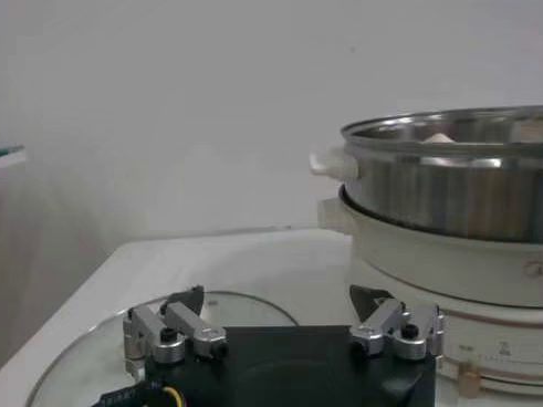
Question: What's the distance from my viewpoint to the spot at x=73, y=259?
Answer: 76.4 centimeters

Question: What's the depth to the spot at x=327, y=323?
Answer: 43.8 centimeters

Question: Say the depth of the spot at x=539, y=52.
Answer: 63.8 centimeters

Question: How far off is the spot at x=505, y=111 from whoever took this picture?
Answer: 46.6 centimeters

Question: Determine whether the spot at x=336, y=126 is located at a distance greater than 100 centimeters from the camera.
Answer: no

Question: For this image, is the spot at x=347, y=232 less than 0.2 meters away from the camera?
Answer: no

